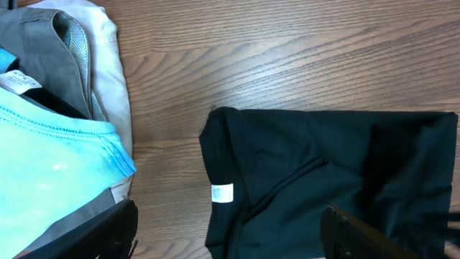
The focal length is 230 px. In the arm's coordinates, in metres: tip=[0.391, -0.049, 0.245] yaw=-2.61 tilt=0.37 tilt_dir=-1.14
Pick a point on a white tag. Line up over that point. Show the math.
White tag: at (221, 191)
Where the gripper would land: (223, 140)
Gap right in the picture: about -0.003 m
Gap up in the picture: about -0.066 m
Picture right, in the arm's axes = (cos(yaw), sin(yaw)) = (cos(-2.61), sin(-2.61)) = (-0.862, -0.507)
Picture up, in the arm's axes = (-sin(yaw), cos(yaw)) = (0.507, -0.862)
Move = gap right * picture right + gap up * picture up = -0.003 * (-0.862, -0.507) + (-0.066) * (0.507, -0.862) = (-0.031, 0.058) m
New position = tip + move = (0.391, -0.049) + (-0.031, 0.058) = (0.360, 0.009) m
Length of the move = sqrt((-0.031)^2 + 0.058^2) = 0.066 m
Already lined up (within 0.02 m)? 0.066 >= 0.02, so no
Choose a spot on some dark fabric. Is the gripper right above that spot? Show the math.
Dark fabric: at (361, 161)
Where the gripper would land: (223, 140)
Gap right in the picture: about 0.198 m
Gap up in the picture: about -0.032 m
Picture right, in the arm's axes = (cos(yaw), sin(yaw)) = (cos(-2.61), sin(-2.61)) = (-0.862, -0.507)
Picture up, in the arm's axes = (-sin(yaw), cos(yaw)) = (0.507, -0.862)
Move = gap right * picture right + gap up * picture up = 0.198 * (-0.862, -0.507) + (-0.032) * (0.507, -0.862) = (-0.187, -0.073) m
New position = tip + move = (0.391, -0.049) + (-0.187, -0.073) = (0.204, -0.122) m
Length of the move = sqrt((-0.187)^2 + (-0.073)^2) = 0.201 m
Lined up (within 0.02 m)? 0.201 >= 0.02, so no
